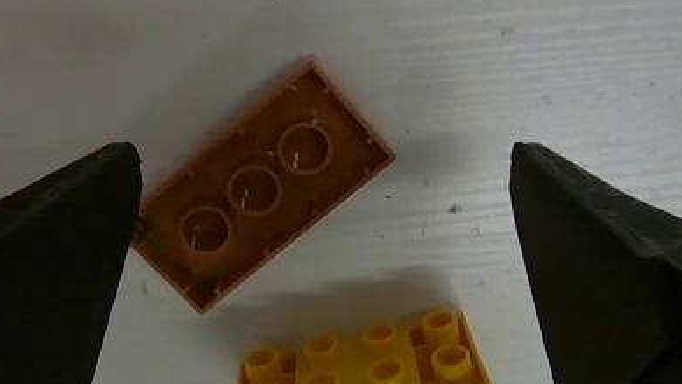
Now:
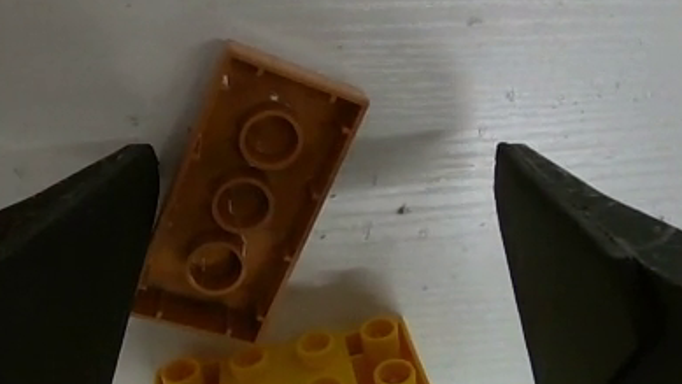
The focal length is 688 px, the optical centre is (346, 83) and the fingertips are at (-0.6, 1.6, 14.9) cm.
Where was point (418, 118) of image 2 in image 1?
[461, 123]
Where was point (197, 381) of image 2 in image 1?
[275, 366]
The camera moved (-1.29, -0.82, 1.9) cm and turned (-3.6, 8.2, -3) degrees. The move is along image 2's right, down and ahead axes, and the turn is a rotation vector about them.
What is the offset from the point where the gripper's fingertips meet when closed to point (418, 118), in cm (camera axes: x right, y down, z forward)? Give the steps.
Match in image 1: (461, 123)
Lens distortion: small
With the camera's turn undone = (461, 123) rotated by (3.6, -8.2, 3) degrees = (360, 83)
Parallax in x = 360 - 418 = -58 px
Pixels from centre = 360 - 346 = 14 px
Depth = (focal length × move right - pixels from centre × move ahead) / parallax = (688 × (-1.29) - 14 × 1.9) / (-58) = (-887.52 - 26.6) / (-58) = -914.12 / (-58) = 15.8 cm
Right of the camera = (x - centre x) × depth / focal length = (418 - 346) × 15.8 / 688 = 1.7 cm
Down from the camera = (y - centre y) × depth / focal length = (118 - 83) × 15.8 / 688 = 0.8 cm
Offset = (right, down, depth) - fingertips = (1.7, 0.8, 15.8) - (-0.6, 1.6, 14.9) = (2.3, -0.8, 0.9) cm
Between the fingers? maybe
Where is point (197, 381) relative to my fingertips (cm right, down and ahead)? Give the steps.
Match in image 1: (275, 366)
Lens distortion: small
With the camera's turn undone = (275, 366) rotated by (3.6, -8.2, 3) degrees = (162, 317)
Parallax in y = 317 - 381 = -64 px
Pixels from centre = 317 - 83 = 234 px
Depth = (focal length × move down - pixels from centre × move ahead) / parallax = (688 × (-0.82) - 234 × 1.9) / (-64) = (-564.16 - 444.6) / (-64) = -1008.76 / (-64) = 15.8 cm
Right of the camera = (x - centre x) × depth / focal length = (197 - 346) × 15.8 / 688 = -3.4 cm
Down from the camera = (y - centre y) × depth / focal length = (381 - 83) × 15.8 / 688 = 6.8 cm
Offset = (right, down, depth) - fingertips = (-3.4, 6.8, 15.8) - (-0.6, 1.6, 14.9) = (-2.8, 5.2, 0.9) cm
Between the fingers? no
